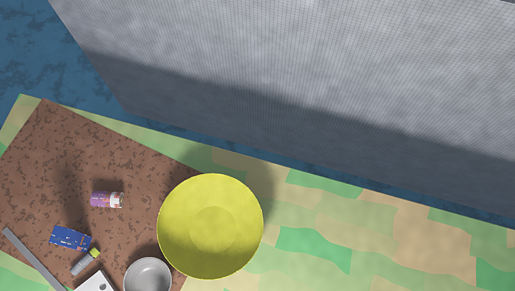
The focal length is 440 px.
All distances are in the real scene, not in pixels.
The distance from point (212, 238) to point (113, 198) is 22.2 cm.
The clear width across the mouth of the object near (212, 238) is 20.9 cm.
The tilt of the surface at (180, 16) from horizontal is 90 deg.
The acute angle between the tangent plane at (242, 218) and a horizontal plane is 27 deg.
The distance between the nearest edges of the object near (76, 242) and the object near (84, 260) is 0.5 cm.
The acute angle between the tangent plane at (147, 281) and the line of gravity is 90 deg.
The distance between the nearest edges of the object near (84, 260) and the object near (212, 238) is 13.6 cm.
